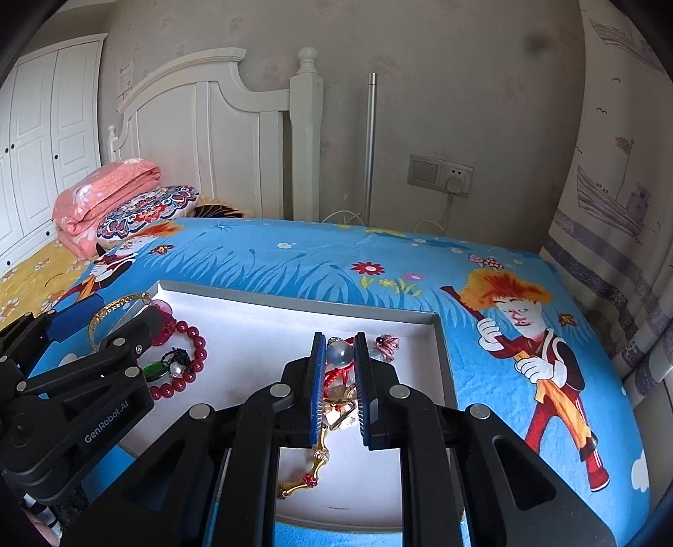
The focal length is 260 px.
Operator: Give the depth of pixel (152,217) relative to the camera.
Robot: approximately 562mm
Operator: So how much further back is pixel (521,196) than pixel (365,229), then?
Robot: approximately 133mm
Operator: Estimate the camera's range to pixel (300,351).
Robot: approximately 213mm
